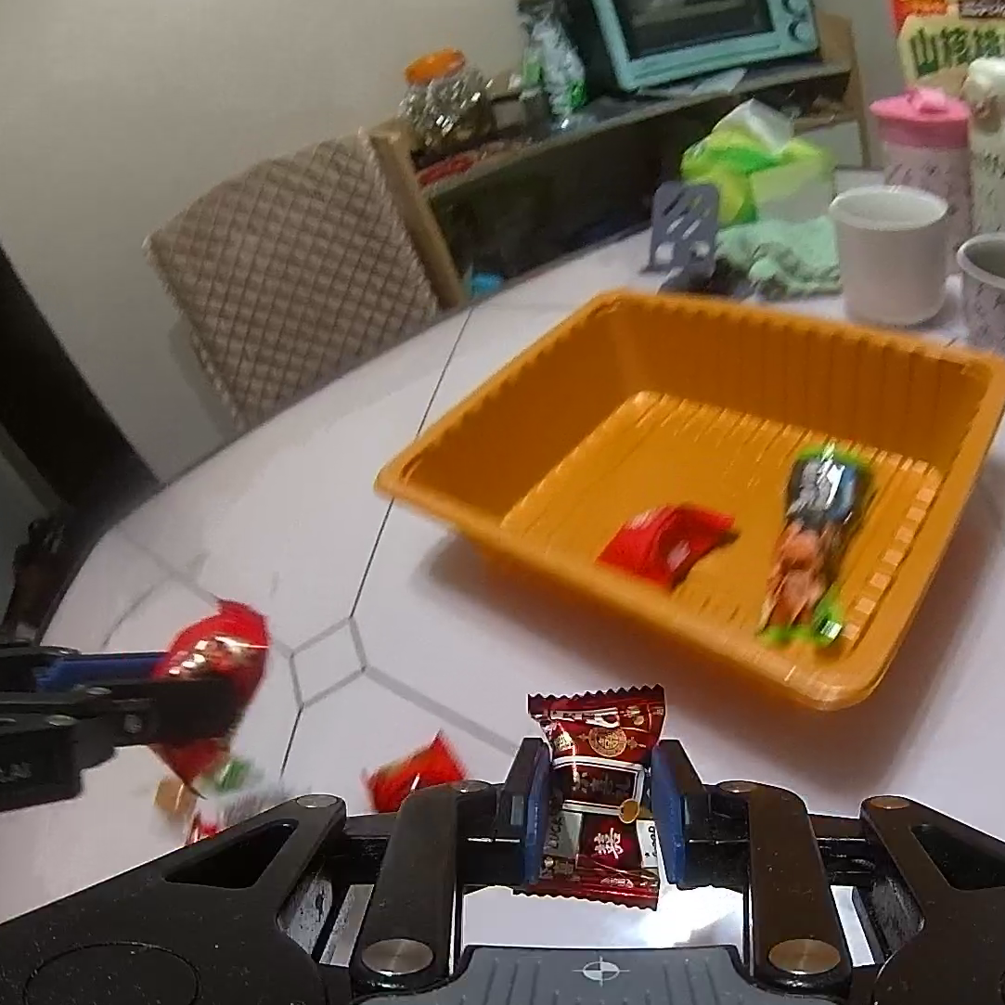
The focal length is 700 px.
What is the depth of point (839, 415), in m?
0.370
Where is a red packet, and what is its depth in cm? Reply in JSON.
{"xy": [227, 641], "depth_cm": 19.3}
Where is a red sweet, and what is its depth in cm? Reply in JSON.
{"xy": [660, 545], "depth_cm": 33.0}
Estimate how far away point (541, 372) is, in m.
0.411
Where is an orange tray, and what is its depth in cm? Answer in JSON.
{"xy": [645, 402], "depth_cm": 45.2}
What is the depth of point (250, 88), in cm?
94.0
